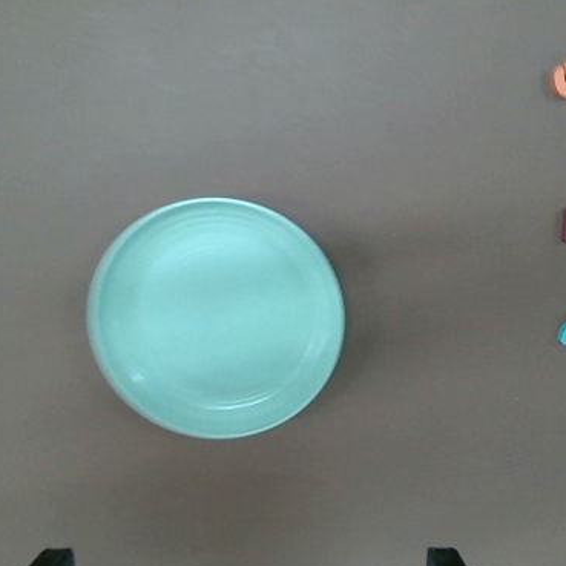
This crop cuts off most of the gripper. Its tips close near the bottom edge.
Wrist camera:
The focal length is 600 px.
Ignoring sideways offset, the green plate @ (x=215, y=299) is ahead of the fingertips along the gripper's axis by 0.323 m.
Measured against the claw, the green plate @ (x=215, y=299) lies left.
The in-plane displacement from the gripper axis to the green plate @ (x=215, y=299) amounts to 0.050 m to the left and 0.064 m up.
